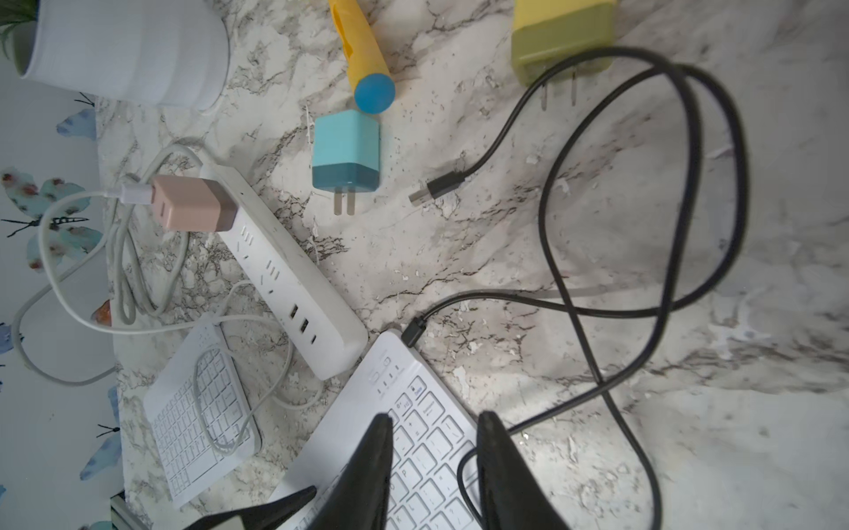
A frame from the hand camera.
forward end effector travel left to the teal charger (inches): 5.3
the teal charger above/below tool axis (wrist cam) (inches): up by 2.6
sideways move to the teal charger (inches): left by 2.1
